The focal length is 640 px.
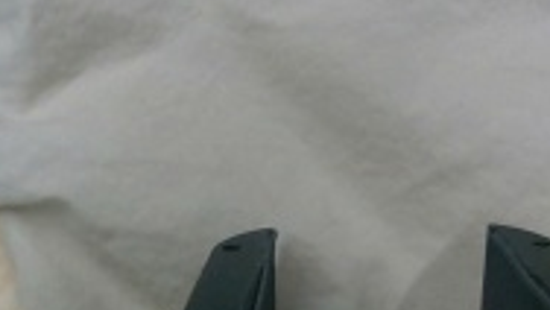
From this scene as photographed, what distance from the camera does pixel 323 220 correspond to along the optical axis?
4.11 inches

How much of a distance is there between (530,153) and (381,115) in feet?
0.083

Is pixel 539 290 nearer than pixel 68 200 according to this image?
Yes

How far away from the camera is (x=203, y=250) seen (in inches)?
4.10

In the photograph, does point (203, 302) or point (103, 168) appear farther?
point (103, 168)

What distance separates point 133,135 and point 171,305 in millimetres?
31

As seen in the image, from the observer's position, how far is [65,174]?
0.364ft

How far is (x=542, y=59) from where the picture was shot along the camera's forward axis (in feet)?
0.405

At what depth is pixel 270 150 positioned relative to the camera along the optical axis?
0.367 feet

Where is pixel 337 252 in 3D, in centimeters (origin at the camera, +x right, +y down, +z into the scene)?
(1.0, 1.6, 10.1)

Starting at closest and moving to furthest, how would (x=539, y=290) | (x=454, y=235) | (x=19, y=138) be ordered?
1. (x=539, y=290)
2. (x=454, y=235)
3. (x=19, y=138)

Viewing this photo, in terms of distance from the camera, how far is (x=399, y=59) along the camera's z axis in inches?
4.51

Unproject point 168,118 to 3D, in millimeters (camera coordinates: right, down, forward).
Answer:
(-19, -6, 117)

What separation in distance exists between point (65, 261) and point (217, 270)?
0.124 feet

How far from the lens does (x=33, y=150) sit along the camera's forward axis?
117 millimetres

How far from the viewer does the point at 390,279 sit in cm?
9.8

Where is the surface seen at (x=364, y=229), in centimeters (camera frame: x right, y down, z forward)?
(1.5, 1.2, 10.2)

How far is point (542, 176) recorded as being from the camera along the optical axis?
0.099 meters

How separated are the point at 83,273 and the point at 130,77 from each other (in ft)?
0.125

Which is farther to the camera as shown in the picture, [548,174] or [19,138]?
[19,138]

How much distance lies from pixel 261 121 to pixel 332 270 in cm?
3.1

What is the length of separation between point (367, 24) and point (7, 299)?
0.290ft

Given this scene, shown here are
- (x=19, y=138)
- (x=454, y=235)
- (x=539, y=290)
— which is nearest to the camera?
(x=539, y=290)
